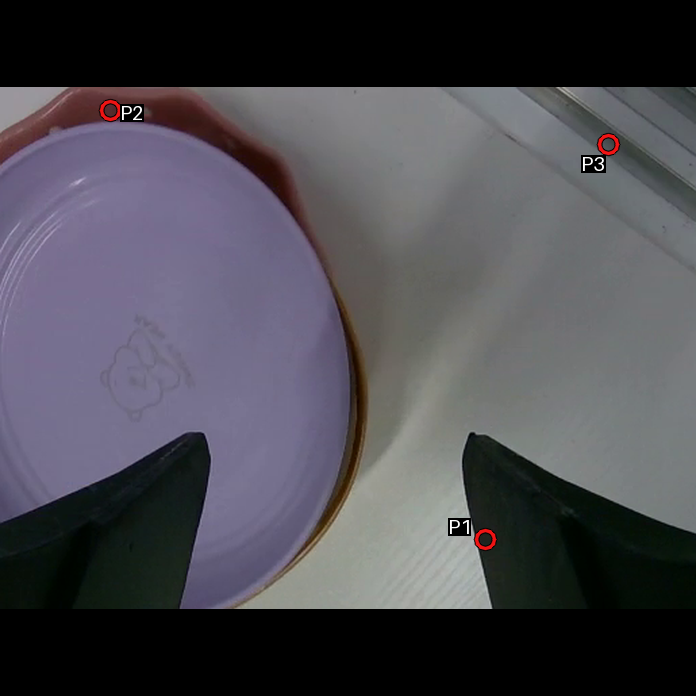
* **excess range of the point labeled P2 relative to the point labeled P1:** 10.1 centimeters
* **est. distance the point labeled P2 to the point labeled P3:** 20.7 centimeters
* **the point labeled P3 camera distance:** 21.9 centimeters
